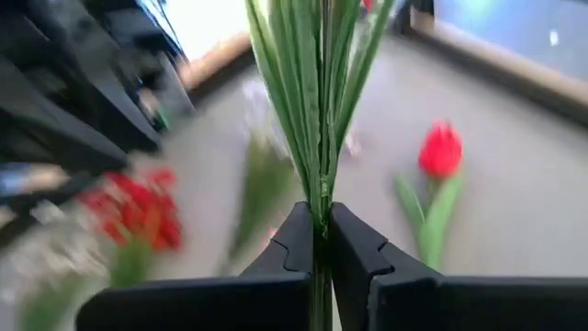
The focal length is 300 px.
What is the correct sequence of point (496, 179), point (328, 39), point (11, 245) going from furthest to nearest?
point (11, 245) > point (496, 179) > point (328, 39)

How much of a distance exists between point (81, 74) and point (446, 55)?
1.175 ft

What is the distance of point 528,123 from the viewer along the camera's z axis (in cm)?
27.6

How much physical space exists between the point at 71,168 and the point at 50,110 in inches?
1.16

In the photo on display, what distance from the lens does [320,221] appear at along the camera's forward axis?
0.090 meters

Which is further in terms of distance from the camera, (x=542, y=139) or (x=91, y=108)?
(x=542, y=139)

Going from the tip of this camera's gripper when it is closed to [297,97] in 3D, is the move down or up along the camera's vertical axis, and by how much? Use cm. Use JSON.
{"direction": "up", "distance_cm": 4.0}

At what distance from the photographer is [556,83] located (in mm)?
277

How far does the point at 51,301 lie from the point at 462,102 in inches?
20.74

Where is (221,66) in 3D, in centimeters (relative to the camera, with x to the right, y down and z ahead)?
(-13.0, -16.5, 49.6)

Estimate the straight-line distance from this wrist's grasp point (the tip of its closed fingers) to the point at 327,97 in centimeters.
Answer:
4.3

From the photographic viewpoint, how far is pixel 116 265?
34.8cm

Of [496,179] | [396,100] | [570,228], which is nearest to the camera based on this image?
[570,228]

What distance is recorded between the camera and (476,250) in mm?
239

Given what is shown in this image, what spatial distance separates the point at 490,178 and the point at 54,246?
52.8 centimetres

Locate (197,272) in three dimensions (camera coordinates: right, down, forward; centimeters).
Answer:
(-11.0, 11.5, 31.8)

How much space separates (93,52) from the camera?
16.8cm

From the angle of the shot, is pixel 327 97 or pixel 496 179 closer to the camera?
pixel 327 97

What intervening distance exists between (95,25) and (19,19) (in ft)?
0.110

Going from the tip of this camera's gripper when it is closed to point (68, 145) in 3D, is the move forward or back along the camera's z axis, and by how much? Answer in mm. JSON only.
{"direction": "forward", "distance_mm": 32}

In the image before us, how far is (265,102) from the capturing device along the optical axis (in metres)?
0.418

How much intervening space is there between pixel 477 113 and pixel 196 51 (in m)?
0.484

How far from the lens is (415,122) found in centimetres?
32.0

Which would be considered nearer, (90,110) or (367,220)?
(90,110)

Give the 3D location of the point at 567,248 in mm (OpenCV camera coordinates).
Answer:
(199, 62, 219)

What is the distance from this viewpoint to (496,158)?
270 millimetres

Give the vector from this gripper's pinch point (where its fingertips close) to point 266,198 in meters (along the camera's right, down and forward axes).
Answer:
(-0.046, 0.017, 0.214)
